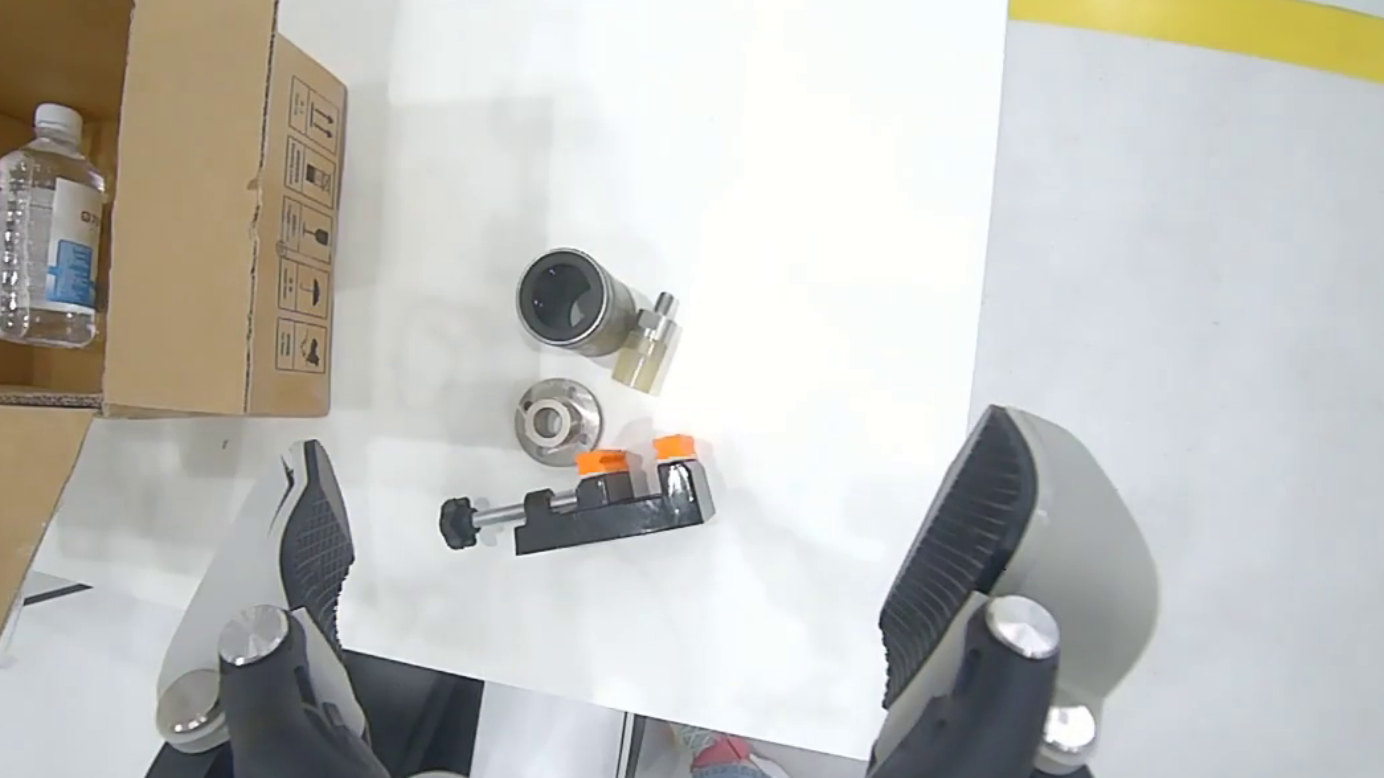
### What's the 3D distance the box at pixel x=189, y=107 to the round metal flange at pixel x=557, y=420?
24.4 centimetres

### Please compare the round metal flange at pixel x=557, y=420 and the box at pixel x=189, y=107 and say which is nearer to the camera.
the box

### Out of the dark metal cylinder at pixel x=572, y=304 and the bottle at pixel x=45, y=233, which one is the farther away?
the bottle

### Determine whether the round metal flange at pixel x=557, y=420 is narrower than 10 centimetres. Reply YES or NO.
YES

